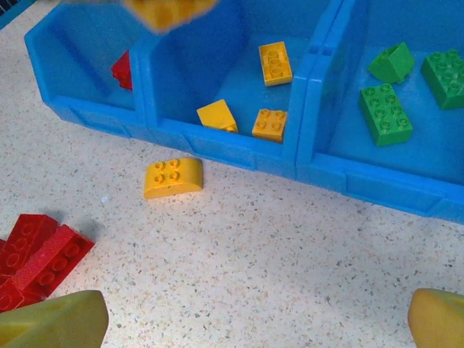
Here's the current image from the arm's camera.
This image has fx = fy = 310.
Measured at the fingertips, my distance to the round-topped yellow brick is 0.238 m.
The left/right gap between the gripper fingers and the blue tray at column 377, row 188 measures 0.098 m to the right.
Only counting the approach direction, the blue tray is forward of the fingertip plane by 0.155 m.
